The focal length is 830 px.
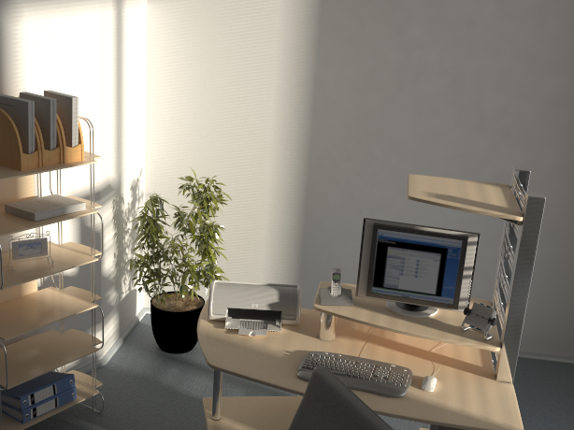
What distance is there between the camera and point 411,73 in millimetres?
5039

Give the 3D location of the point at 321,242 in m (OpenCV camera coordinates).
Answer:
(0.22, 0.18, 5.43)

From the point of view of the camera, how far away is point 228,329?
3.84 m

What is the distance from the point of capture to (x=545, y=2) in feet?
15.8

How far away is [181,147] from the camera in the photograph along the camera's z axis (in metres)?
5.39

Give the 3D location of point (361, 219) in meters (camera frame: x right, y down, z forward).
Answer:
(0.48, 0.03, 5.34)

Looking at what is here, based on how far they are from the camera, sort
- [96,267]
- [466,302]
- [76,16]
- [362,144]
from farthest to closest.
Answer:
[362,144], [96,267], [76,16], [466,302]

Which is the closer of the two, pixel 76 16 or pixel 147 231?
pixel 76 16

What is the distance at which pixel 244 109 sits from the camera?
526 centimetres

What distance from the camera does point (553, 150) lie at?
198 inches

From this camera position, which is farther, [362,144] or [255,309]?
[362,144]

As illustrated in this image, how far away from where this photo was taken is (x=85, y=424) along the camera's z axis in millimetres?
4340

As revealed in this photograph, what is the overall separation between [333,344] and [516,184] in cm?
111

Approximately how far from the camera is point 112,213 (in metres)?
4.93

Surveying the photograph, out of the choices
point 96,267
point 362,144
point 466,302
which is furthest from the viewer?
point 362,144

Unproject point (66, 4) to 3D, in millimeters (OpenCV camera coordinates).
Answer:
(-1079, -1036, 4236)

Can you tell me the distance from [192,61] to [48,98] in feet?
4.97

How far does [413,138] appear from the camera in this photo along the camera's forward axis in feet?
16.9

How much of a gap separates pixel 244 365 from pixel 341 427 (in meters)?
0.94

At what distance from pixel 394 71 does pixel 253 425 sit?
234 cm

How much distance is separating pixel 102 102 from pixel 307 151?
1.33 m

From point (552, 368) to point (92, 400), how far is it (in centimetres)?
288

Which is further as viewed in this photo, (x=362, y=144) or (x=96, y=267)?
(x=362, y=144)
